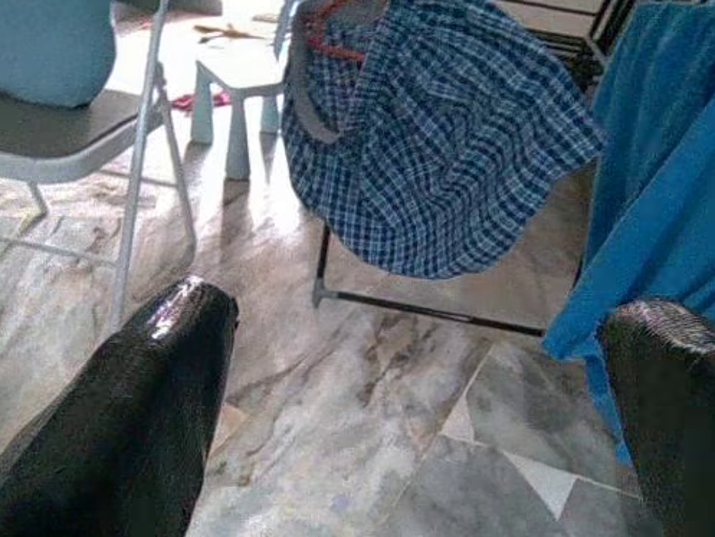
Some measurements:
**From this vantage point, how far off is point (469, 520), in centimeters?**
88.7

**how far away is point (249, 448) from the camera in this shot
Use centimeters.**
93.8

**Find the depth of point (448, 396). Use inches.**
42.6

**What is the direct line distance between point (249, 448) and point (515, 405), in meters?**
0.495

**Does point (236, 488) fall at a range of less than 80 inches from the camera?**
Yes

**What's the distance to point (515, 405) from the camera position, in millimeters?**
1086

